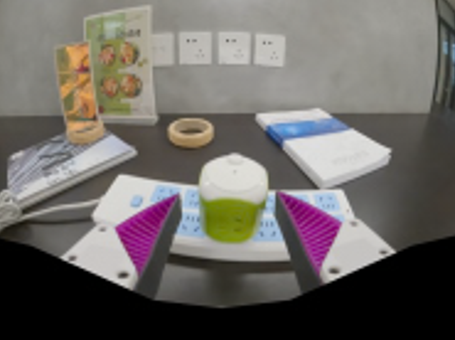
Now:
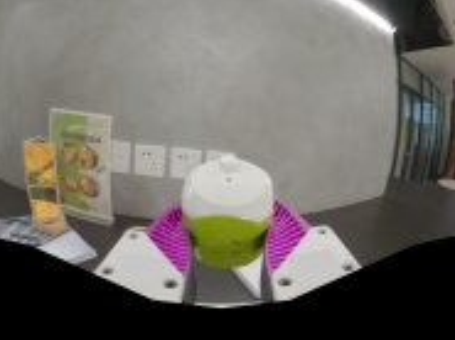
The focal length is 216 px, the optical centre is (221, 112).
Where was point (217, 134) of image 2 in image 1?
[265, 17]
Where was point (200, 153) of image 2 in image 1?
[249, 37]
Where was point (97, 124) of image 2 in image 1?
[135, 17]
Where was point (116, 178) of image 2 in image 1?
[159, 73]
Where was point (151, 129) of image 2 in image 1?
[194, 16]
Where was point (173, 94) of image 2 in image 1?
out of view
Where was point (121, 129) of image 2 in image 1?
[162, 21]
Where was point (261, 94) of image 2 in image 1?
out of view
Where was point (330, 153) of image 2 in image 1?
[379, 51]
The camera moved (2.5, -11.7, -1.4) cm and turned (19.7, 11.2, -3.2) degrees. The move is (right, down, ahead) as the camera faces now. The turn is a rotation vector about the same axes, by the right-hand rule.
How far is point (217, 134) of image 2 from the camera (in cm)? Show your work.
Same point in image 1: (265, 17)
Lens distortion: too large to triangulate
Depth by eye: about 61.8 cm
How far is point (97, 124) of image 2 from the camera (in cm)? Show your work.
Same point in image 1: (135, 17)
Lens distortion: too large to triangulate
Depth by eye: about 48.7 cm
